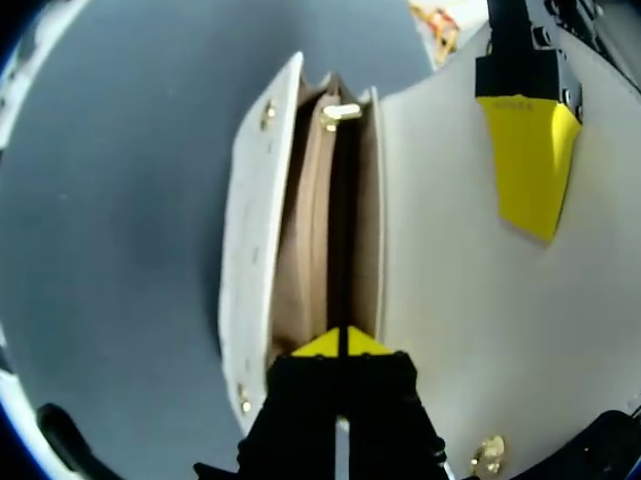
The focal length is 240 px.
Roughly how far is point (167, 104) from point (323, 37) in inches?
9.29

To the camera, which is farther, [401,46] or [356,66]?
[401,46]

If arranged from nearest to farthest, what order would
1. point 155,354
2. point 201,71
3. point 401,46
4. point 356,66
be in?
point 155,354, point 201,71, point 356,66, point 401,46

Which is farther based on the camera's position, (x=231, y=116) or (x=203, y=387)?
(x=231, y=116)

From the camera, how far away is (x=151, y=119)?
6.10 inches

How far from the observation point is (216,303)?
185 millimetres

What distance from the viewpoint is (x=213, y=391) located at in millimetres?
172

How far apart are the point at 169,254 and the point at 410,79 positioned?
459 mm

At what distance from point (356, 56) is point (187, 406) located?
0.481 metres

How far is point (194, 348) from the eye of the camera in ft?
0.558

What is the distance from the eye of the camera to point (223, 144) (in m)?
0.192

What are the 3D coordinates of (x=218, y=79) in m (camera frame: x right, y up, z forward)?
(-0.106, 0.158, 0.186)

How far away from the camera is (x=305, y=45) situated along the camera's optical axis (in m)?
0.239

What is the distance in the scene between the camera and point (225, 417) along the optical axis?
173mm

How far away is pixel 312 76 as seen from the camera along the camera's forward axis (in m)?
0.243

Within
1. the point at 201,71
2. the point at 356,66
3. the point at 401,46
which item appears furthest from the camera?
the point at 401,46

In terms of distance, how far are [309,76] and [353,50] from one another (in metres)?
0.121

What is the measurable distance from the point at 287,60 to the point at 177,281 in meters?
0.261

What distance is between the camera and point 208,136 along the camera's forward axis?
185mm

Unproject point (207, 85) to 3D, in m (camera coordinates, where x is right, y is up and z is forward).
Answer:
(-0.114, 0.149, 0.181)

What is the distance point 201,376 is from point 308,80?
1.073ft

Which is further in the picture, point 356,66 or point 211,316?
point 356,66

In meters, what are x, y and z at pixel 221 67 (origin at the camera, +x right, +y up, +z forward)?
(-0.107, 0.176, 0.187)
